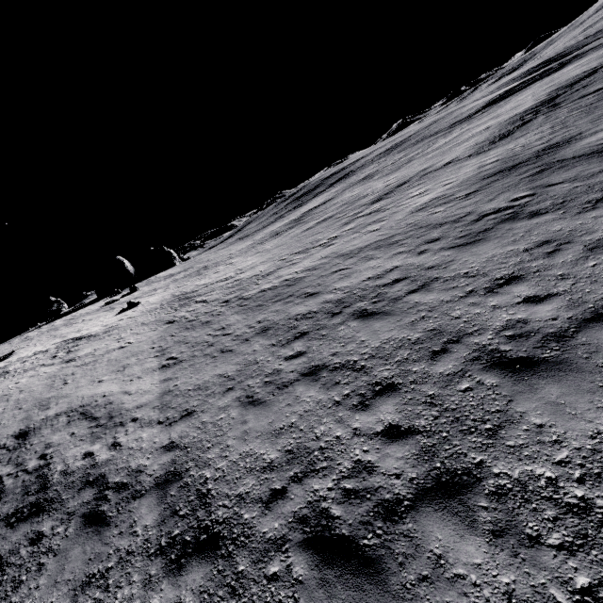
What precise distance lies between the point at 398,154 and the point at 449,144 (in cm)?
2015

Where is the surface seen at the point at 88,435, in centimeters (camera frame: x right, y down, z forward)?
(-702, 441, 991)

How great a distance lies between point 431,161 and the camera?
26.9 m

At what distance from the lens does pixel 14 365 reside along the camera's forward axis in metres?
23.6

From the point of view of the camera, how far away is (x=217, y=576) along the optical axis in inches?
178

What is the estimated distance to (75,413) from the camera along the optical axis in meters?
11.7

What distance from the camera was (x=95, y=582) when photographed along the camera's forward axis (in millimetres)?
5309

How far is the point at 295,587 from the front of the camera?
395 centimetres

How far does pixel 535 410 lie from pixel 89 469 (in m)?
10.4

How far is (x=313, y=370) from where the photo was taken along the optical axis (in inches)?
309

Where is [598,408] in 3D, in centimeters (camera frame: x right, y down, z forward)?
(399, 144, 405)

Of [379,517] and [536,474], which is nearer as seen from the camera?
[536,474]

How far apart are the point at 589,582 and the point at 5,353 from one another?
46721 millimetres

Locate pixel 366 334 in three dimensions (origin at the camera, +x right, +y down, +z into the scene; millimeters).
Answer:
(1731, 897, 8086)

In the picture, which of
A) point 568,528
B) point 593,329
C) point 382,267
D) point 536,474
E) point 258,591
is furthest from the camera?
point 382,267

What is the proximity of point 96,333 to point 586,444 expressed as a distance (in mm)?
29357

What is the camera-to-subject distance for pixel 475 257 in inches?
349

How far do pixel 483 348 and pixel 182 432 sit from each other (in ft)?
24.8

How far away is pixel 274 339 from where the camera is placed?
412 inches

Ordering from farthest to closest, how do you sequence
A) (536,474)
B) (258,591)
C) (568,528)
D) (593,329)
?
(593,329) → (258,591) → (536,474) → (568,528)

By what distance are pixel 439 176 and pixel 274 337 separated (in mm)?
17324

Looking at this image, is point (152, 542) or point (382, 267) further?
point (382, 267)

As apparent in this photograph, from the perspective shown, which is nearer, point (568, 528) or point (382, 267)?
point (568, 528)
